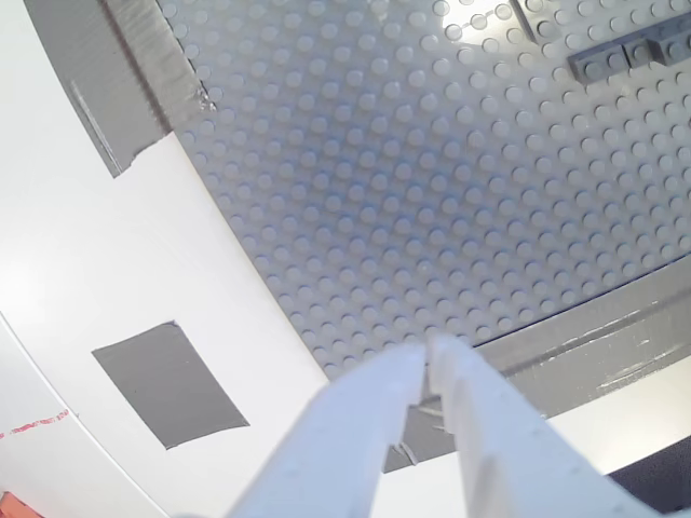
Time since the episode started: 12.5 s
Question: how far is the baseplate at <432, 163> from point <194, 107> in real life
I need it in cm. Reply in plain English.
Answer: The baseplate at <432, 163> lies at a distance from point <194, 107> of about 7.7 centimeters.

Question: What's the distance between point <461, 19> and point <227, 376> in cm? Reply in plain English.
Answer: Point <461, 19> and point <227, 376> are 15.8 centimeters apart.

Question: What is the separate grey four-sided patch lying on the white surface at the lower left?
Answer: A piece of grey tape

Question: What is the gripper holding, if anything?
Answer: Nothing that can be seen

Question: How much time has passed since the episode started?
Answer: 12.5 s have passed since the episode started.

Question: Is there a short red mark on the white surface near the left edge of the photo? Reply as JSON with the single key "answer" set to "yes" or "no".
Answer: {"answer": "yes"}

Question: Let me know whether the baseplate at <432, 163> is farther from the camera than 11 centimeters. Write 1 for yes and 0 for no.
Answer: 1

